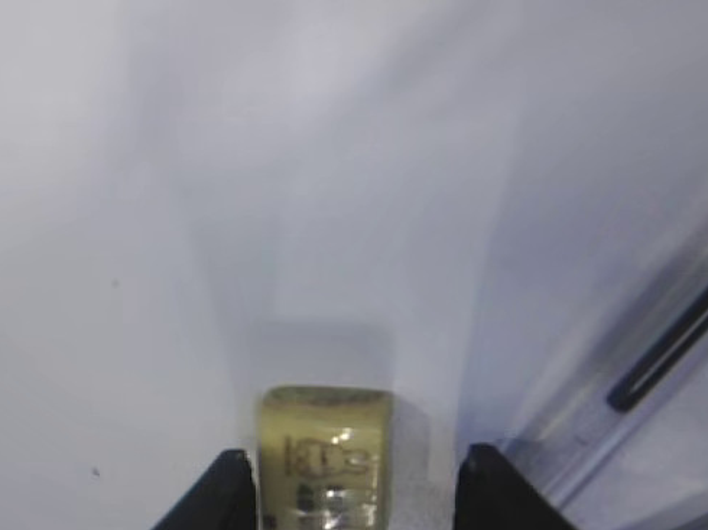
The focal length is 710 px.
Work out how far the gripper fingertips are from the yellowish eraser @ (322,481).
0.6 centimeters
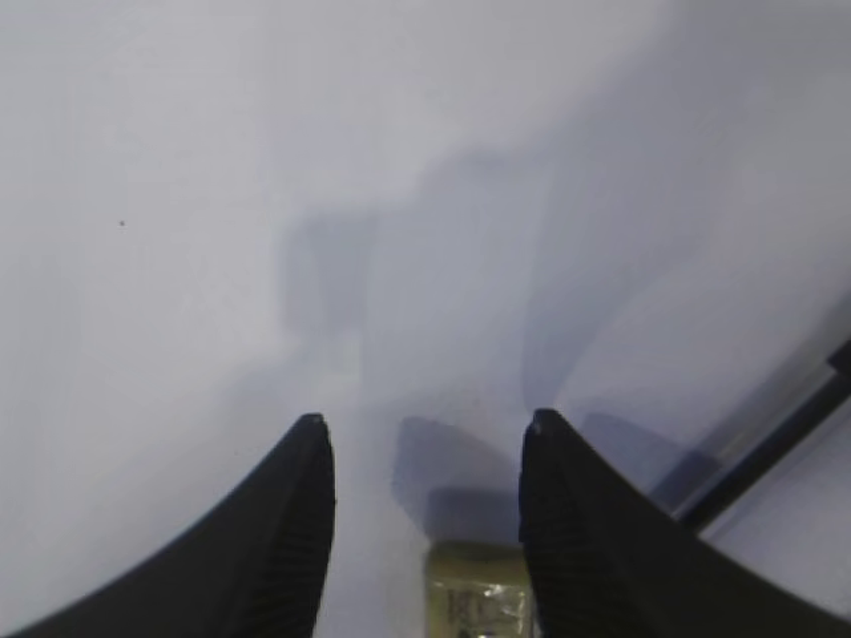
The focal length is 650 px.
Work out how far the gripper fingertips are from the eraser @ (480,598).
4.0 centimeters
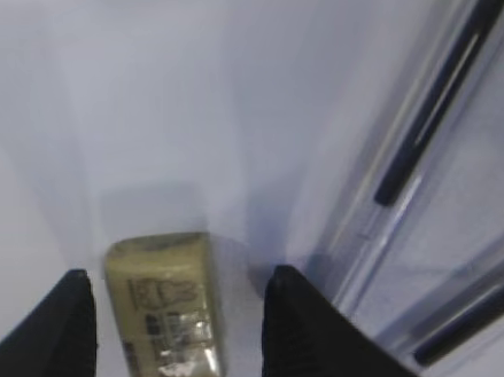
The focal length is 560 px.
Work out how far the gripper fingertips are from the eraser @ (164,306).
0.5 centimeters
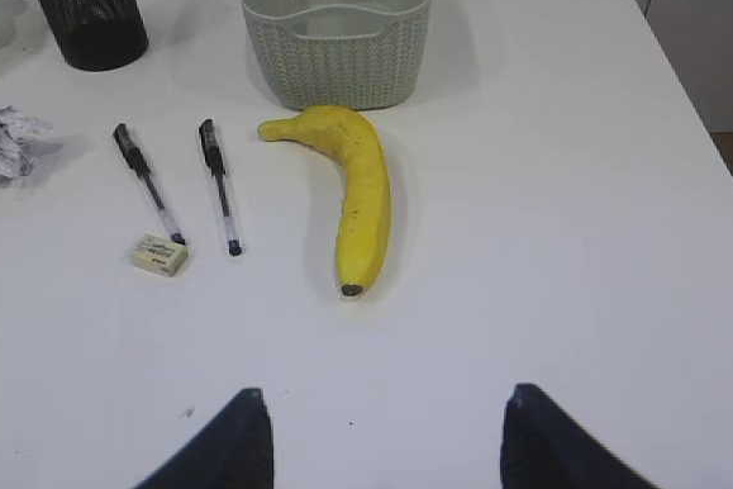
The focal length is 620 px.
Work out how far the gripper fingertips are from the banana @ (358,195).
31.4 centimeters
